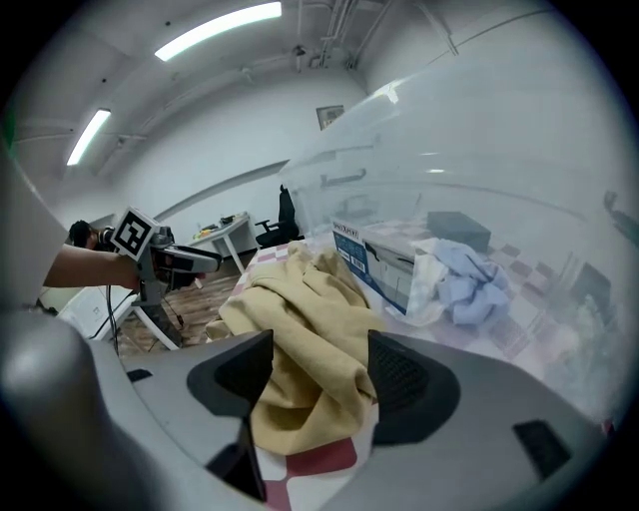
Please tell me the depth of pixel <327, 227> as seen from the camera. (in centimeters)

Somewhere near 24.8cm.

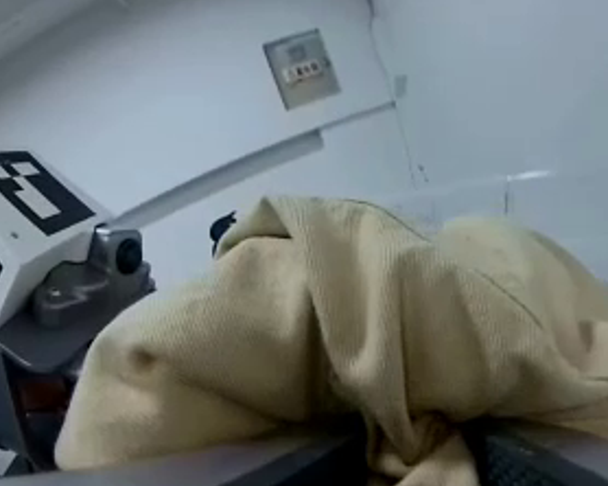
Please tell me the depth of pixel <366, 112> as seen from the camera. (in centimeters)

Somewhere near 254.0cm.

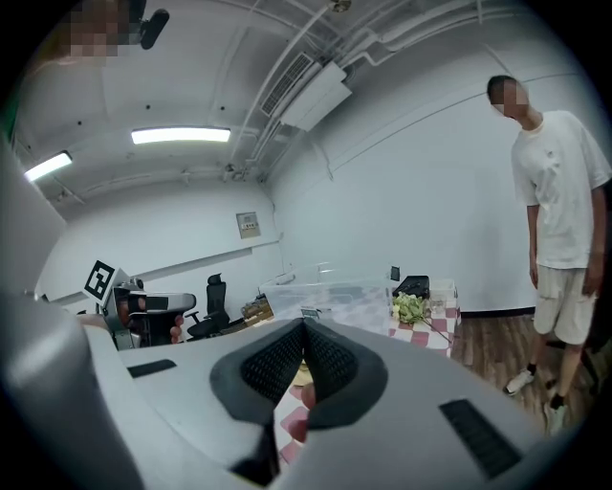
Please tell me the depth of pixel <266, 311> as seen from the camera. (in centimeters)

Somewhere near 263.2cm.

